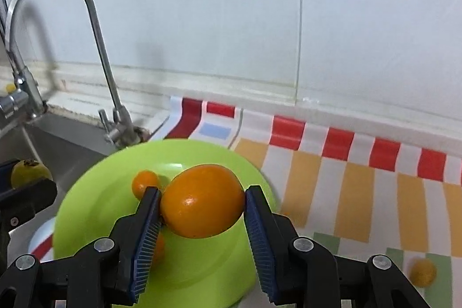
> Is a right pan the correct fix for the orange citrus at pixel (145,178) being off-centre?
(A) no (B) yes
A
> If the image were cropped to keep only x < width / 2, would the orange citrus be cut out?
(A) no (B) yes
A
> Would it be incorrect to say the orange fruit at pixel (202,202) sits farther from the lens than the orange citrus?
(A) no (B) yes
B
